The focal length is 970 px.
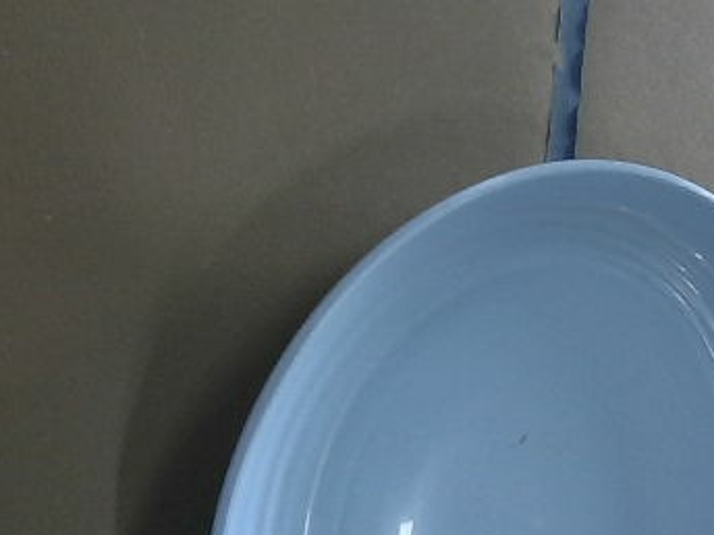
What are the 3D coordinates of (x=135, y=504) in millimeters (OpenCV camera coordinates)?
(-49, 54, 226)

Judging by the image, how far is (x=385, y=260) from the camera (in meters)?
0.219

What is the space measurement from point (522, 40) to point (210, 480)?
0.458ft

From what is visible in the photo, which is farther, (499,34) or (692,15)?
(692,15)

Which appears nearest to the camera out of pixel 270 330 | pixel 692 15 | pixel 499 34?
pixel 270 330

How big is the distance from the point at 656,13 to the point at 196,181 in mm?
147

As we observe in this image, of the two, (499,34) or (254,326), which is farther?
(499,34)

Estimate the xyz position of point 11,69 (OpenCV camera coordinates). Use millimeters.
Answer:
(-72, -42, 210)

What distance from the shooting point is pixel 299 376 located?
0.219m

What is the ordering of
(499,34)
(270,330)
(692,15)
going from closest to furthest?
(270,330) < (499,34) < (692,15)

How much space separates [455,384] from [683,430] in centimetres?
8.4

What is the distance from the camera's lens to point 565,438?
0.270m

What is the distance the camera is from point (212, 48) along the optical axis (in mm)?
226

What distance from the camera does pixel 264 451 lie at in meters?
0.217

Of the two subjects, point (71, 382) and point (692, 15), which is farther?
point (692, 15)

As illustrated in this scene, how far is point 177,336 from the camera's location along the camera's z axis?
0.227 m

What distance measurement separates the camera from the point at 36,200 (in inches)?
8.41

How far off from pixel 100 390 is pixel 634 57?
17.3 cm

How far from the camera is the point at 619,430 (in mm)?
279

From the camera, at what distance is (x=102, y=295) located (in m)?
0.220

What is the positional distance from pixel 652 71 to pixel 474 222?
90mm

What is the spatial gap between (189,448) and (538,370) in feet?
0.314

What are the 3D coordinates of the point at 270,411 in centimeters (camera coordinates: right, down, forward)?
(-1.8, 3.1, 21.2)
